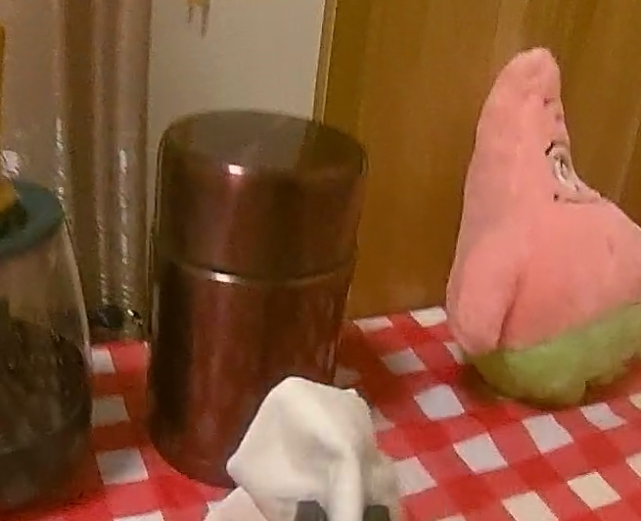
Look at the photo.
1. How far does the cloth at x=304, y=453 lie from the point of view of this shot, in centimeters? A rough figure will do. Reply in plain English.
Maybe 14 centimeters.
2. How far from the camera would you say point x=169, y=486 is, in centimeters? A rough figure will do. Reply in plain English.
It's roughly 41 centimeters from the lens.
3. Point x=110, y=280 or point x=470, y=164: which one is farther away from the camera? Reply in plain English.
That would be point x=110, y=280.
4. The cloth at x=304, y=453 to point x=43, y=168, how far, in centimeters? A rough figure will do. Reply in plain English.
Roughly 126 centimeters.
5. I need to know which of point x=444, y=260 and point x=55, y=67 is farther from the camera. Reply in plain English.
Point x=55, y=67 is the farther one.
6. Estimate the camera's range to point x=43, y=168. [centimeters] A rough figure will do. Reply in plain English.
It's 128 centimeters away.
